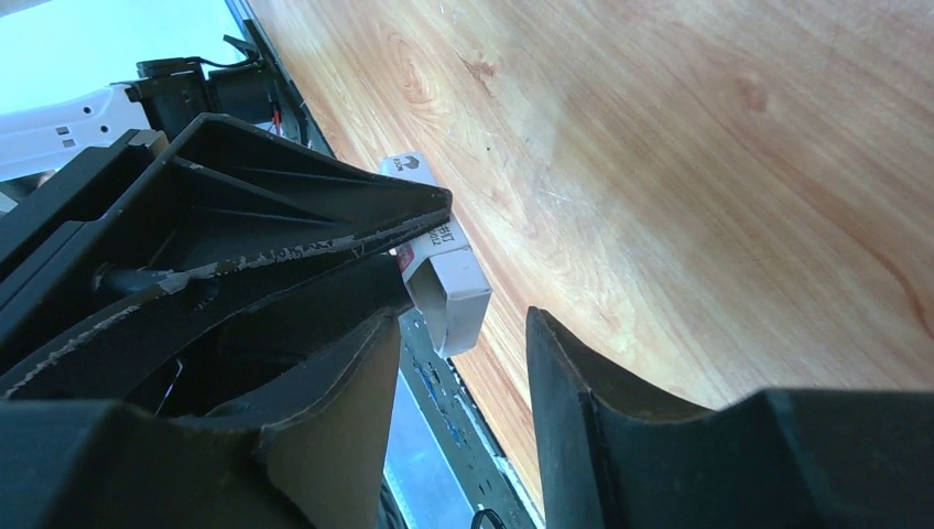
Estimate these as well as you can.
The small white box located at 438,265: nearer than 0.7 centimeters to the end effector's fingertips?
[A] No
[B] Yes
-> A
